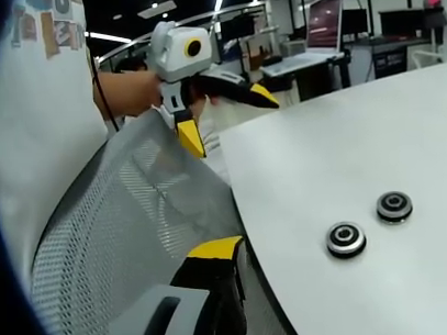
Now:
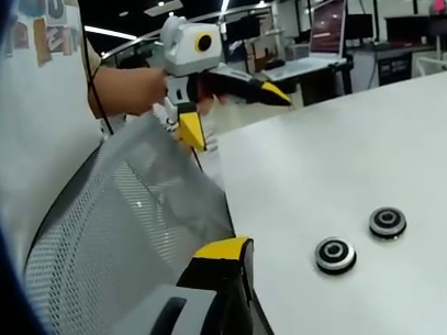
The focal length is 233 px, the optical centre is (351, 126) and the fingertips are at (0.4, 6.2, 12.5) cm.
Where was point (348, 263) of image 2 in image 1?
[358, 247]
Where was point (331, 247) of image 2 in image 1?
[341, 231]
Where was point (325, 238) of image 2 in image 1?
[335, 223]
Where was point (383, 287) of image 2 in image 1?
[393, 269]
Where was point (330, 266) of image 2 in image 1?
[340, 250]
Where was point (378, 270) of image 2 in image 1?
[386, 254]
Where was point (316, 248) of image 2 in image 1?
[327, 233]
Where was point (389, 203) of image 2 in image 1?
[395, 188]
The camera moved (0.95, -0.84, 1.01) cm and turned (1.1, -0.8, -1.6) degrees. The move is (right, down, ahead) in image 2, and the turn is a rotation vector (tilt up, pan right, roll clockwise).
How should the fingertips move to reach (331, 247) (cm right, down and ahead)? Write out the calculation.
Match in image 1: (341, 231)
Lens distortion: too large to triangulate
Estimated depth ≈ 21.8 cm
Right of the camera ≈ -2.1 cm
Down from the camera ≈ 12.5 cm
From the fingertips = (right, down, depth) − fingertips = (-2.1, 12.5, 21.8) − (0.4, 6.2, 12.5) = (-2.5, 6.3, 9.3) cm
Between the fingers? no
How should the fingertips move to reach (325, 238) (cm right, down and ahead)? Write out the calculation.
Match in image 1: (335, 223)
Lens distortion: large, but it mostly cancels out here
Corrected for the turn = (335, 223) rotated by (-1.1, 0.8, 1.6) degrees = (335, 228)
Shift in x = 335 − 325 = 10 px
Pixels from centre = 335 − 351 = -16 px
Depth = (focal length × move right − pixels from centre × move ahead) / shift = (233 × 0.95 − (-16) × 1.01) / 10 = (221.35 − (-16.16)) / 10 = 237.51 / 10 = 23.8 cm
Right of the camera ≈ -2.9 cm
Down from the camera ≈ 12.6 cm
From the fingertips = (right, down, depth) − fingertips = (-2.9, 12.6, 23.8) − (0.4, 6.2, 12.5) = (-3.3, 6.4, 11.3) cm
Between the fingers? no
